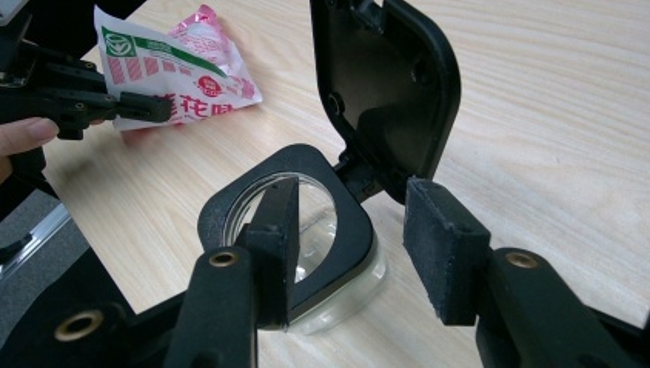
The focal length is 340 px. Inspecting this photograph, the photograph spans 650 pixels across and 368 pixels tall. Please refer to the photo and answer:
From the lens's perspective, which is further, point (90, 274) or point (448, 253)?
point (90, 274)

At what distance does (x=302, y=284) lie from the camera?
0.457ft

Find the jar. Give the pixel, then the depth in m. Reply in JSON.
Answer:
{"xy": [307, 253], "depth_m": 0.229}

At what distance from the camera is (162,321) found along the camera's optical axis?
2.65 inches

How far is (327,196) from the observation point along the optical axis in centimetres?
16.2

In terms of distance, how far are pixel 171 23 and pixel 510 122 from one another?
401 mm

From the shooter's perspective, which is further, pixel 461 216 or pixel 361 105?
pixel 361 105

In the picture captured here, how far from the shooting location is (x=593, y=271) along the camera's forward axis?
7.22 inches

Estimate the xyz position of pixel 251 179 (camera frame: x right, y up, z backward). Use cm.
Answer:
(-3.7, 0.2, -17.0)

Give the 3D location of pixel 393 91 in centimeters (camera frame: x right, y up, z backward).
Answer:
(2.2, 2.9, -10.6)

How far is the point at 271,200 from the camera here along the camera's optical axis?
0.289ft

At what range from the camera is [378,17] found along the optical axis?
0.094 m

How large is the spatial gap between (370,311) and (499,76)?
19.8 centimetres

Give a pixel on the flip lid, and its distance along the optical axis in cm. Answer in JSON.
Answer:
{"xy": [384, 83], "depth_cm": 10.8}

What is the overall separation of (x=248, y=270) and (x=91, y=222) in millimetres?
309

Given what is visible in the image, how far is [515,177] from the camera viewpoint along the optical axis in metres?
0.217

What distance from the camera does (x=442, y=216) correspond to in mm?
77

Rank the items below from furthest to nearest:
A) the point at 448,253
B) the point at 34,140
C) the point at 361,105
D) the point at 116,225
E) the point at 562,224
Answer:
1. the point at 116,225
2. the point at 34,140
3. the point at 562,224
4. the point at 361,105
5. the point at 448,253

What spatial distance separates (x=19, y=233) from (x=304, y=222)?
155.8 centimetres
